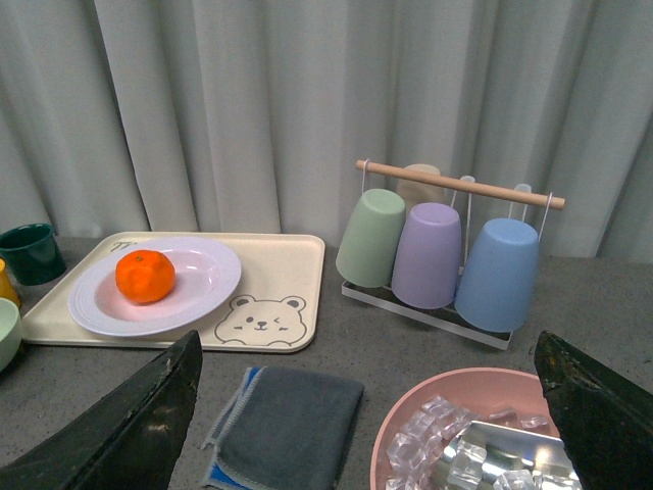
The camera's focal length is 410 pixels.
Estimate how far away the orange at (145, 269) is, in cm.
56.0
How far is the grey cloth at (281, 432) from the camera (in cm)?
39.8
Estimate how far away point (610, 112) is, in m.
0.565
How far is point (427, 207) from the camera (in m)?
0.451
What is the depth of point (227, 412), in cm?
40.2
